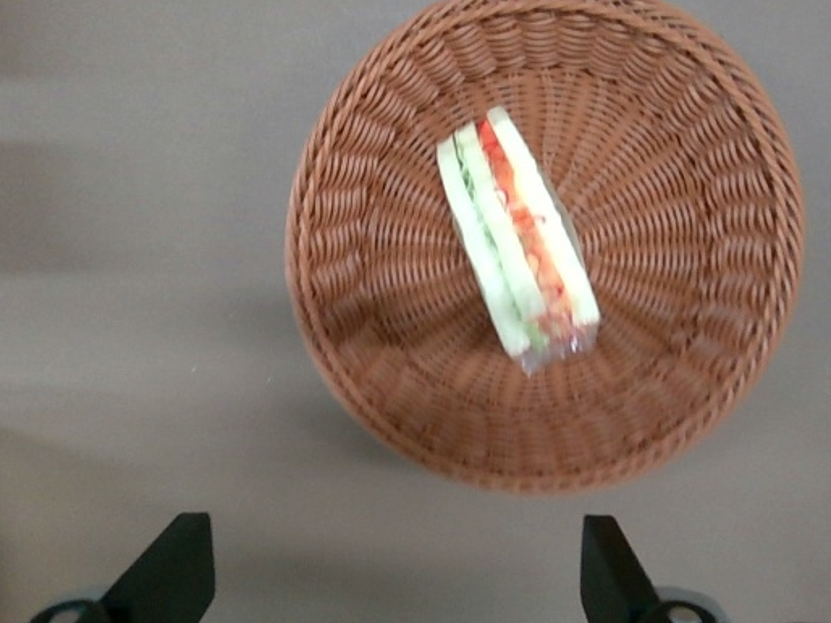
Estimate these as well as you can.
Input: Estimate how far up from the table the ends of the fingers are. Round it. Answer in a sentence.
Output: The tips are 26 centimeters up.
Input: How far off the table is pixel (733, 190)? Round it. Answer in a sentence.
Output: It's 3 centimeters up.
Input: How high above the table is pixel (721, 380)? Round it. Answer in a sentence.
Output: It's 5 centimeters up.
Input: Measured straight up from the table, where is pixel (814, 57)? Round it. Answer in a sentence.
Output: Its height is 0 centimeters.
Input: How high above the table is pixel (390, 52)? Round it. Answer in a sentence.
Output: Its height is 6 centimeters.
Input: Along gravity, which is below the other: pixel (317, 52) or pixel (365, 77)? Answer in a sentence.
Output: Pixel (317, 52) is lower.
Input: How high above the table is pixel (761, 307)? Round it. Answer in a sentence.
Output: It's 5 centimeters up.
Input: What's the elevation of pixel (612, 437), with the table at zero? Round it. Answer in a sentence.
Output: It's 4 centimeters up.
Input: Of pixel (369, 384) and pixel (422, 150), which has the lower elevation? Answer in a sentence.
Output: It's pixel (422, 150).
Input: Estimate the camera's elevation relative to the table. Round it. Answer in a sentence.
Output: It's 41 centimeters up.
